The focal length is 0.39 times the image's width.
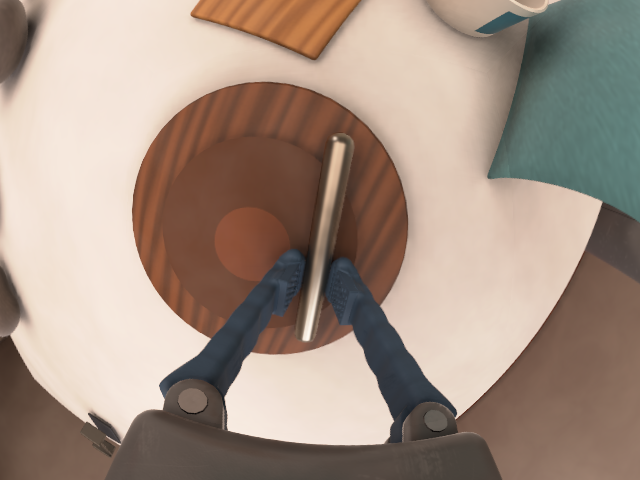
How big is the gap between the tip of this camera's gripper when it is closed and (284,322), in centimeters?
5.3

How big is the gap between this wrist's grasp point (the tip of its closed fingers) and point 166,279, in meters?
0.13

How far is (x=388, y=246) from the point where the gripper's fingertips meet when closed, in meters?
0.06

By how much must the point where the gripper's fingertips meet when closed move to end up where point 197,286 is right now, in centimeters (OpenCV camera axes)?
(-9.6, 1.4, 0.6)

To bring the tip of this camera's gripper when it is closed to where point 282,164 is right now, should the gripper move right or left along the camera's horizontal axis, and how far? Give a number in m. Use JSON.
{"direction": "left", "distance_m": 0.021}

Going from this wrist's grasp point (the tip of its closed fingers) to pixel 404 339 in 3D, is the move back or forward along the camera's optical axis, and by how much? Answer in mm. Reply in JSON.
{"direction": "forward", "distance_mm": 57}

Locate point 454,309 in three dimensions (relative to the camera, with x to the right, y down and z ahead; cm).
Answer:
(13.8, 7.1, 22.1)

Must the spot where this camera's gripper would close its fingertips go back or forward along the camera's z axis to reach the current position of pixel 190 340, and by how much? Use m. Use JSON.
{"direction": "forward", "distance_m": 0.057}

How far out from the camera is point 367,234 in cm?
17.4

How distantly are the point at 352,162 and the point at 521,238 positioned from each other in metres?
0.20

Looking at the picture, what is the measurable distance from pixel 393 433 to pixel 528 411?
210.2 centimetres

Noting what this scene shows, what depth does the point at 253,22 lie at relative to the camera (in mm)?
127

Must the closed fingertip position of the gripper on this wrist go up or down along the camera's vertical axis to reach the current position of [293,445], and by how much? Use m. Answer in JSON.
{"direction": "down", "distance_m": 0.024}

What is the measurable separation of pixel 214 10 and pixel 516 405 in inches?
92.40

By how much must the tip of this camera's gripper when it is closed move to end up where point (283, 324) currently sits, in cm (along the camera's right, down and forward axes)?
(-2.7, 4.5, 1.8)

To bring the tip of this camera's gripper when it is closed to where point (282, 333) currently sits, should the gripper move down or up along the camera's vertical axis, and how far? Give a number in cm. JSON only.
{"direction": "down", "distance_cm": 5.8}

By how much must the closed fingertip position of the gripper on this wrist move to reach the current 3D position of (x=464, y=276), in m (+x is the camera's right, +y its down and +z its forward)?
(0.142, 0.011, 0.033)

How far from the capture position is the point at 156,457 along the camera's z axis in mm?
29

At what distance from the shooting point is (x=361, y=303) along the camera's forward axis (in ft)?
0.43

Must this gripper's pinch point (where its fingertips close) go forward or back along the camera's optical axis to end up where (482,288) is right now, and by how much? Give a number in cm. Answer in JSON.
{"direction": "forward", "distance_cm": 3.9}
